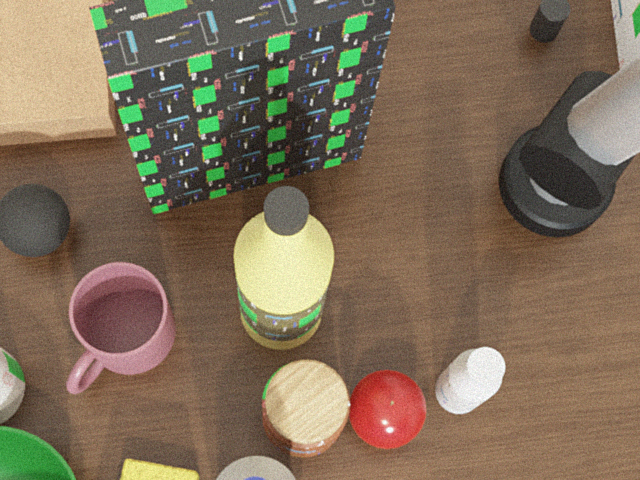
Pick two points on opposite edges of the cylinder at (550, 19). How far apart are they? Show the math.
Actual span ≈ 2.9 cm
Edge pixels: (536, 12), (562, 25)
Span in the image = √((562 − 536)² + (25 − 12)²) = 29 px
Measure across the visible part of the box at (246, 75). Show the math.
Actual span ≈ 20.6 cm
Edge pixels: (119, 110), (388, 38)
Span in the image = √((388 − 119)² + (110 − 38)²) = 278 px
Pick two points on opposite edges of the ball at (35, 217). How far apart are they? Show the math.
Actual span ≈ 6.4 cm
Edge pixels: (35, 184), (35, 256)
Span in the image = 256 − 184 = 72 px
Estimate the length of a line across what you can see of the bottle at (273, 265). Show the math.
Actual span ≈ 7.3 cm
Edge pixels: (234, 258), (329, 277)
Span in the image = √((329 − 234)² + (277 − 258)²) = 97 px
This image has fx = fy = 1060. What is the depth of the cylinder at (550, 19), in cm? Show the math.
Depth = focal length × actual span ÷ span in the image = 1060 × 2.9 ÷ 29 = 106.0 cm
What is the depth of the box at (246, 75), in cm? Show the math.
Depth = focal length × actual span ÷ span in the image = 1060 × 20.6 ÷ 278 = 78.5 cm
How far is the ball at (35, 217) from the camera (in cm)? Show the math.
Depth = focal length × actual span ÷ span in the image = 1060 × 6.4 ÷ 72 = 94.2 cm
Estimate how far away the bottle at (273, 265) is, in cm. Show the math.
Depth = focal length × actual span ÷ span in the image = 1060 × 7.3 ÷ 97 = 79.8 cm
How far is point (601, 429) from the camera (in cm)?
96.9
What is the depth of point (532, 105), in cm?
105.9
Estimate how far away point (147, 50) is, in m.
0.729
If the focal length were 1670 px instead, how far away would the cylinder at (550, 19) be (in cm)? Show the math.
Depth = focal length × actual span ÷ span in the image = 1670 × 2.9 ÷ 29 = 167.0 cm
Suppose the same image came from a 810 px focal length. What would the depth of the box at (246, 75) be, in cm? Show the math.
Depth = focal length × actual span ÷ span in the image = 810 × 20.6 ÷ 278 = 60.0 cm
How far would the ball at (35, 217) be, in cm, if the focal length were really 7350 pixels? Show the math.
Depth = focal length × actual span ÷ span in the image = 7350 × 6.4 ÷ 72 = 653.3 cm
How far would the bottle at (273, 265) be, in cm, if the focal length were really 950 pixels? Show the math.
Depth = focal length × actual span ÷ span in the image = 950 × 7.3 ÷ 97 = 71.5 cm
